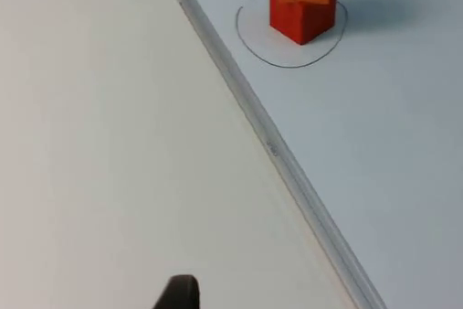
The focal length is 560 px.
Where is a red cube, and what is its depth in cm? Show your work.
Pixel: (300, 20)
Endpoints: (270, 13), (335, 14)
Size in pixels = √((335 - 270)² + (14 - 13)²) = 65 px
Actual size ≈ 6.8 cm
Distance from the camera = focal length · actual size / size in pixels = 560 · 6.8 / 65 = 58.6 cm
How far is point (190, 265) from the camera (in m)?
0.432
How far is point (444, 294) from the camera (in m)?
0.404
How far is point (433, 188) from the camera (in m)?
0.465
